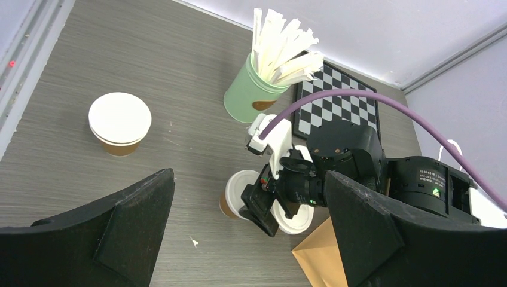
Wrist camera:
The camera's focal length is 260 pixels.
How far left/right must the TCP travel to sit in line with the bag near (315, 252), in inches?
That's 4.8 in to the right.
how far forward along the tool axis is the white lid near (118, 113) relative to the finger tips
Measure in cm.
21.5 cm along the approach axis.
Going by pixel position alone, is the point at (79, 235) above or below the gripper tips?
The point at (79, 235) appears below the gripper tips in the 2D image.
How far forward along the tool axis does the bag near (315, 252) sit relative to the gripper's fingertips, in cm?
Something like 7.6 cm.
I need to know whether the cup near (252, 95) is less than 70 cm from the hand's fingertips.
Yes.
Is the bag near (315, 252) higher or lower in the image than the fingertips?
In the image, the bag near (315, 252) appears lower than the fingertips.
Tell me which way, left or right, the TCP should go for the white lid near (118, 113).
Left, that's it.
